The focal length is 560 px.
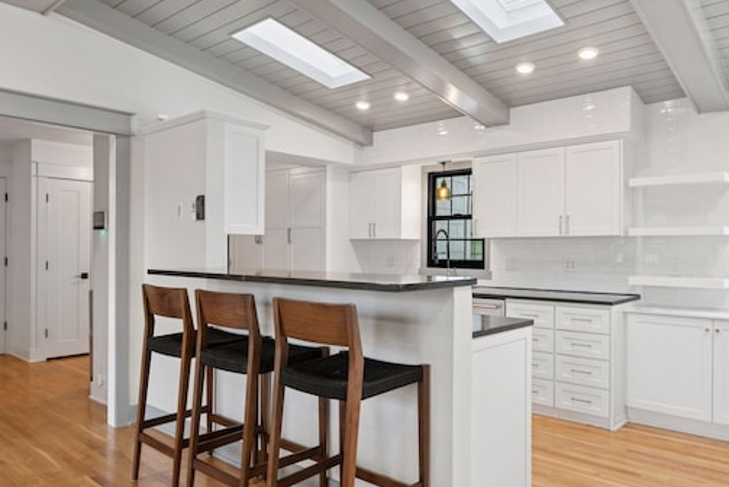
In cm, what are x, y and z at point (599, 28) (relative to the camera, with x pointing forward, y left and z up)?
(351, -150, 137)

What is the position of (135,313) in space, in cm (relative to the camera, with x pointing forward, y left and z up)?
(435, 174, -54)

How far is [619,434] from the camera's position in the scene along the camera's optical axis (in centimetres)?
380

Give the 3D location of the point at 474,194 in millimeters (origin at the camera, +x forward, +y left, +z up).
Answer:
(5156, -1034, 452)

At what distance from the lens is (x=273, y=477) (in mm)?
2249

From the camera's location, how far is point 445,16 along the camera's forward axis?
357 centimetres

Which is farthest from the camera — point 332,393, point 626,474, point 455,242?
point 455,242

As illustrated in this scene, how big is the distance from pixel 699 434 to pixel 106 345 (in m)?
4.63

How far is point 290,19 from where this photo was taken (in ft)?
13.0

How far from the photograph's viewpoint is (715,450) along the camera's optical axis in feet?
11.3

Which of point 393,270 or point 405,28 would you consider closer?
point 405,28

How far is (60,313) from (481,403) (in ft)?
19.4

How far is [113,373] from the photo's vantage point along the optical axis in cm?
428

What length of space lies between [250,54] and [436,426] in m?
3.46

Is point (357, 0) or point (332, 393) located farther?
point (357, 0)

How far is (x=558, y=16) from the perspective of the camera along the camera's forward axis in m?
3.44

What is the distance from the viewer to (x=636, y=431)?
386 centimetres

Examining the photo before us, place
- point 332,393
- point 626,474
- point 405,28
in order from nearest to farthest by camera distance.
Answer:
point 332,393 → point 626,474 → point 405,28

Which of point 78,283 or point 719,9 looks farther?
point 78,283

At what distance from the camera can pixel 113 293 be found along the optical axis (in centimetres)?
433

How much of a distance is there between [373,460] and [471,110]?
3.05 m

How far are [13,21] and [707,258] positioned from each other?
5.18 metres

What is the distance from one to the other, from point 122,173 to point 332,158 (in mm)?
2148
